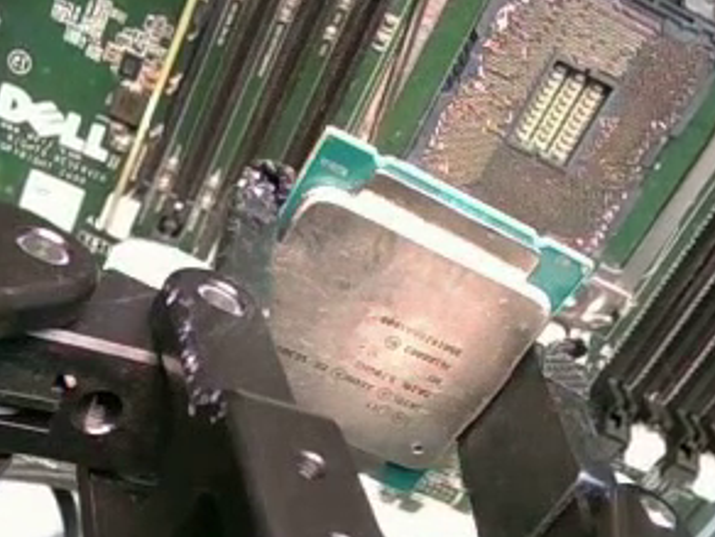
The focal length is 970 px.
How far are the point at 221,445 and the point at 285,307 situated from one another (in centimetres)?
5.6

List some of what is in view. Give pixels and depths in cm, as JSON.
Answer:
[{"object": "cpu", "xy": [412, 339], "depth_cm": 14.6}]

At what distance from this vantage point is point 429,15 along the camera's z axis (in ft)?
0.680

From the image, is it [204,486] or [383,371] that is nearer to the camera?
[204,486]

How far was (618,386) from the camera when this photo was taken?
239 millimetres

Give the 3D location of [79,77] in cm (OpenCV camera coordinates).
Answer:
(-6.1, -4.1, 21.4)

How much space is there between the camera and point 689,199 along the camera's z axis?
223 millimetres

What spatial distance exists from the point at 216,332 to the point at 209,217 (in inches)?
4.69

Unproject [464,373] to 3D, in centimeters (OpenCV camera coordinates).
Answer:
(1.6, 1.6, 14.9)

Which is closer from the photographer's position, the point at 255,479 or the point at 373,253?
the point at 255,479

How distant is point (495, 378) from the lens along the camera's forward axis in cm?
14.9

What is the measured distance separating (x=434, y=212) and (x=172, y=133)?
0.094 metres

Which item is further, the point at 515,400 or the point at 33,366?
the point at 515,400

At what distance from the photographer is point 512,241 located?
0.468ft

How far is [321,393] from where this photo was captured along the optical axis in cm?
14.7

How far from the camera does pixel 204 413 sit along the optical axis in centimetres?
9.4

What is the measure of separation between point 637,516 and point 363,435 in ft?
0.162

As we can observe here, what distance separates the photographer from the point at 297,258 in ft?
0.459
